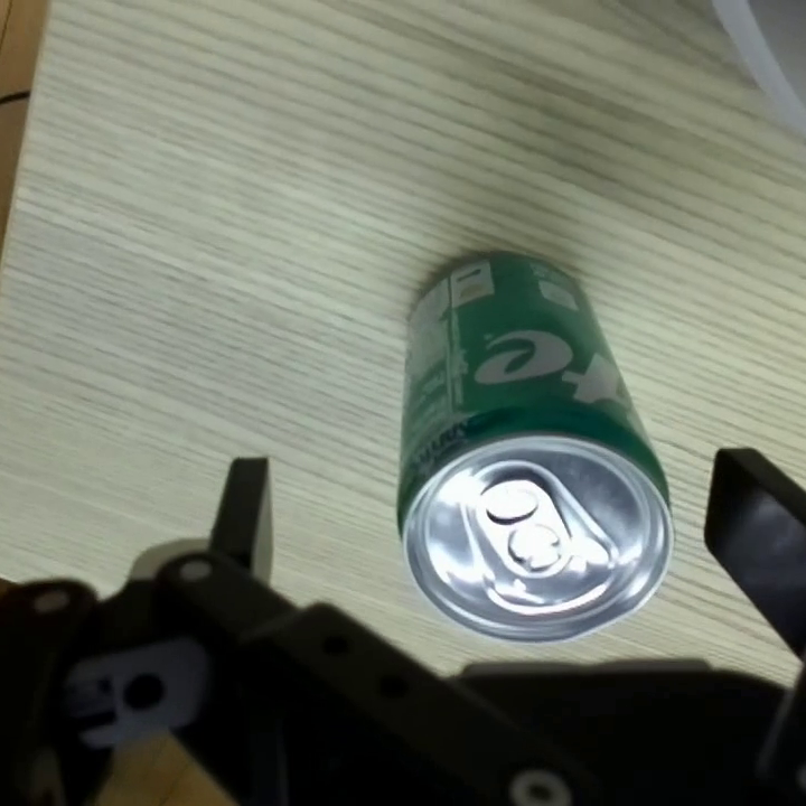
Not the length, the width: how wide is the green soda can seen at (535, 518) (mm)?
49 mm
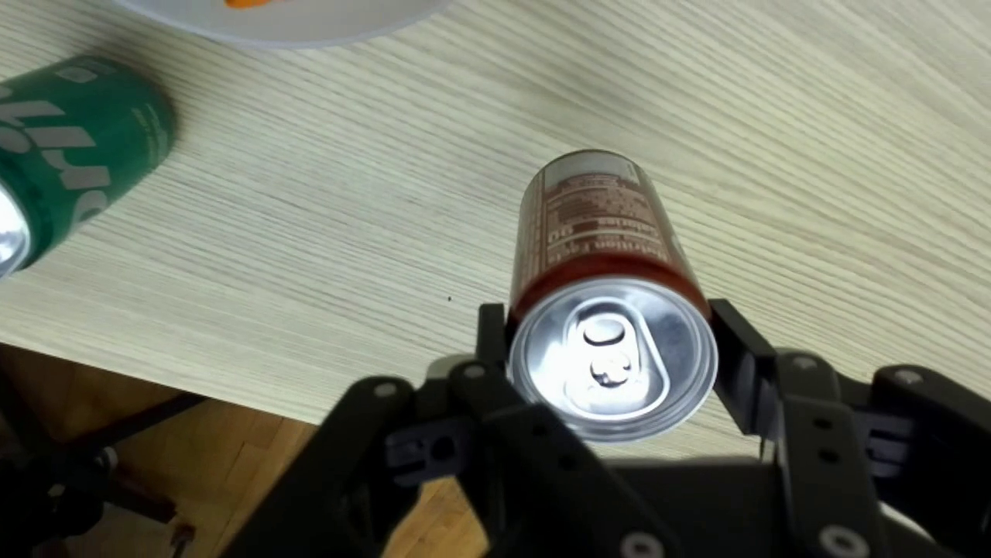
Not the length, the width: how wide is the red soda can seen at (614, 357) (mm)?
49 mm
